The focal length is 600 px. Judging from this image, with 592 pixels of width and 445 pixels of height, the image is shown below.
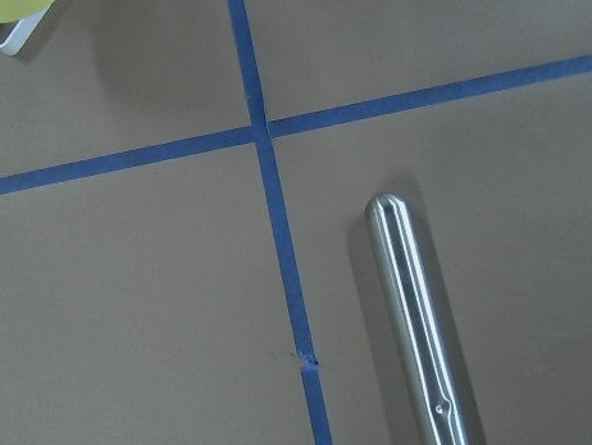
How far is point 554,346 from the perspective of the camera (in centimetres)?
34.0

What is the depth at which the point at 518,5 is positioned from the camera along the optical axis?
354mm

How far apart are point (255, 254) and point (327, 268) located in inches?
1.67

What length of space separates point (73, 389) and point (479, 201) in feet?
0.851

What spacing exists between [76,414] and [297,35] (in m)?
0.257

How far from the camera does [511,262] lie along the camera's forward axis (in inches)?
13.53

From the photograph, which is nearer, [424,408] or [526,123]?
[424,408]

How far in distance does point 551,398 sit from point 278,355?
0.156 metres

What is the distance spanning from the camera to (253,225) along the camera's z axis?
0.346 meters

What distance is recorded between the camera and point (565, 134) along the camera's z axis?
13.73 inches

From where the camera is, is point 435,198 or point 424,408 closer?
point 424,408

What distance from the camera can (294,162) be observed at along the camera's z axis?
34.9 cm

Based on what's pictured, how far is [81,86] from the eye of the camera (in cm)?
35.3

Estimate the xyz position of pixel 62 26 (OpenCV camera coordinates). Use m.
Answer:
(-0.139, -0.116, 0.356)

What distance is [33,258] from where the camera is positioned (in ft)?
1.134

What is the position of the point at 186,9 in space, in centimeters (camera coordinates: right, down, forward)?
(-6.4, -12.5, 35.6)

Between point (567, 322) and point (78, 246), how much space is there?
0.933ft

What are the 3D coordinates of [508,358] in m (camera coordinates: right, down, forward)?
(0.120, 0.077, 0.340)

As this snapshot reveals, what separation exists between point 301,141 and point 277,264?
0.073m

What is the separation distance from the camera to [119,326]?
1.123 feet
